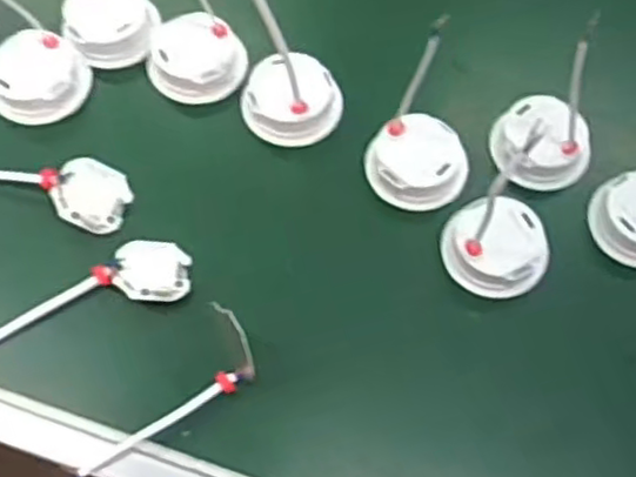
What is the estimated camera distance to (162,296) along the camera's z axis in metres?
0.514

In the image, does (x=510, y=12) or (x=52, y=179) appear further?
(x=510, y=12)

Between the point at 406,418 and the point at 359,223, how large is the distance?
0.472 ft

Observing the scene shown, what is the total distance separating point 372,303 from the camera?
54.9 cm

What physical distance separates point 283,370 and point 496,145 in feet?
0.760

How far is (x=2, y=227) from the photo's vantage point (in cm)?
55.7

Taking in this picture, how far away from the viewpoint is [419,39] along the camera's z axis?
1218 millimetres

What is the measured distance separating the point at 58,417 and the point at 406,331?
23.7 centimetres

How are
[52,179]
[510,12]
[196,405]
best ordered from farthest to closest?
[510,12] > [52,179] > [196,405]

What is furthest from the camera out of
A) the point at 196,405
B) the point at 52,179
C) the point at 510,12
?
the point at 510,12

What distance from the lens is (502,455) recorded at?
0.488 m

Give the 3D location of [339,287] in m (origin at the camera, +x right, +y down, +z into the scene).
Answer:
(0.016, 0.036, 0.558)

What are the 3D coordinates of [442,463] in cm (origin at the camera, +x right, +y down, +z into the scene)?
(8.6, 15.6, 51.2)

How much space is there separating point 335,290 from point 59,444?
21.1 cm

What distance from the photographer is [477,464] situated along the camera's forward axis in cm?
49.7

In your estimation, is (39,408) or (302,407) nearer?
(39,408)

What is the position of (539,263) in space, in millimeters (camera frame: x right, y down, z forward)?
(152, 18, 517)

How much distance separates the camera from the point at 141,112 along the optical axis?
0.605m

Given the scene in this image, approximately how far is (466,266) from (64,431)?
0.922 ft

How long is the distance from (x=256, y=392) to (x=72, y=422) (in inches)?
5.29

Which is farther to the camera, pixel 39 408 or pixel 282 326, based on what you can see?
pixel 282 326

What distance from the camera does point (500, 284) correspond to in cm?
50.9

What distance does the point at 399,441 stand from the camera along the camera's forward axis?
1.741ft
